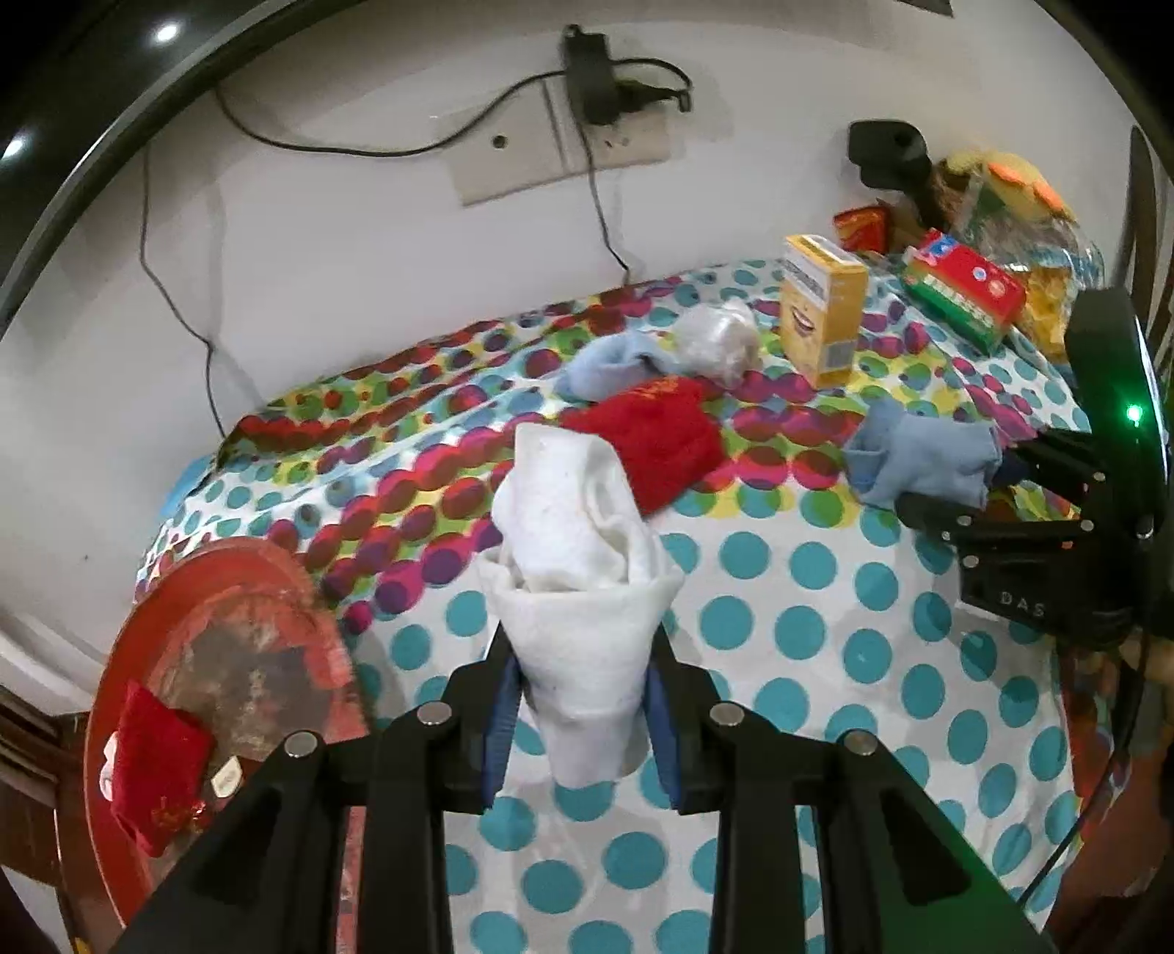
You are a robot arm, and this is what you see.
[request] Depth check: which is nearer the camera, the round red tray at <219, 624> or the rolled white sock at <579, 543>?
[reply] Between the round red tray at <219, 624> and the rolled white sock at <579, 543>, the one closer to the camera is the rolled white sock.
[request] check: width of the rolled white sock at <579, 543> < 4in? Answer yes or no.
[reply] yes
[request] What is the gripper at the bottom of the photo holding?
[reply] A rolled white cloth item, like a sock
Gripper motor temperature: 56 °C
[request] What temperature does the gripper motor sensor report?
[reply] 56 °C
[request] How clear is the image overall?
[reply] Fairly clear, slightly soft
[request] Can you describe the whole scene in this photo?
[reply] A surface covered with a colourful spotted cloth stands against a pale wall with a power socket and cables. Folded cloth items, a yellow box and some packets lie on it, with a round reddish tray at the left. Two black grippers reach in, one from the bottom and one from the right.
